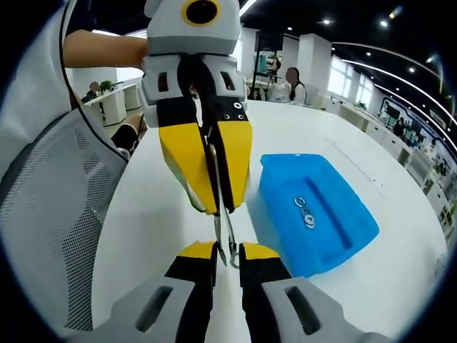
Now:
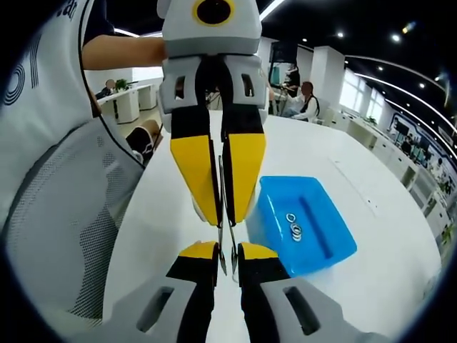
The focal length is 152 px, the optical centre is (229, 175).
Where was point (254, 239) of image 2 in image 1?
[261, 228]
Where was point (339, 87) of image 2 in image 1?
[327, 73]
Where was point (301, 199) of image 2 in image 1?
[308, 180]
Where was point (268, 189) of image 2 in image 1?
[272, 168]
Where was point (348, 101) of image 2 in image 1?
[336, 87]
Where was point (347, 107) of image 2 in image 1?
[335, 93]
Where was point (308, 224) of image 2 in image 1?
[320, 209]
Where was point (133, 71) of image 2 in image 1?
[118, 71]
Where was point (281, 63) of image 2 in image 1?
[267, 52]
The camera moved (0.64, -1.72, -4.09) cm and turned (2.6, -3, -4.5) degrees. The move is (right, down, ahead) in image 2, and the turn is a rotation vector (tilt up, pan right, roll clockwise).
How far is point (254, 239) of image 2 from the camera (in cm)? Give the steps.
Same point in image 1: (261, 228)
Lens distortion: too large to triangulate
Depth ~ 21.5 cm
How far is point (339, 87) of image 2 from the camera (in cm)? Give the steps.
Same point in image 1: (327, 73)
Lens distortion: too large to triangulate
Depth ~ 286.8 cm
